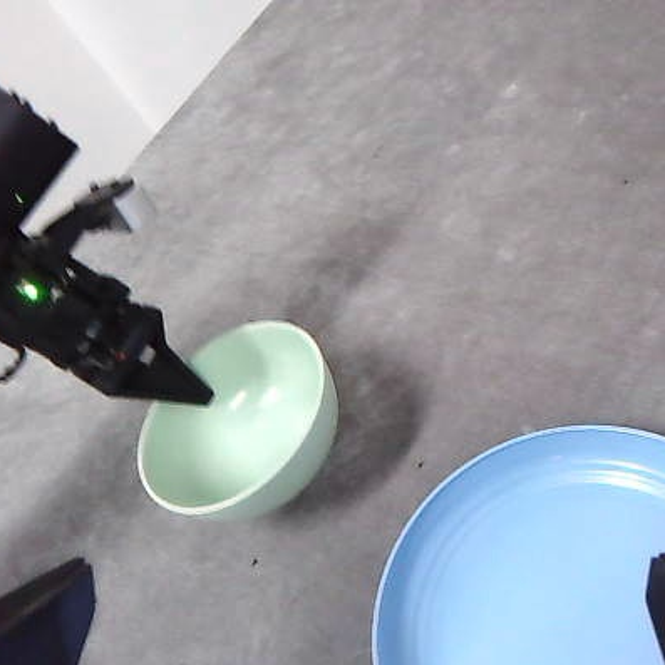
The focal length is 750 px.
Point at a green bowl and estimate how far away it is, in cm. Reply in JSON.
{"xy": [231, 459], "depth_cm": 51.2}
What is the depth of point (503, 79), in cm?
65.1
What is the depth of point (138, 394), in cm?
46.8
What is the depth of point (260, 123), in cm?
79.5
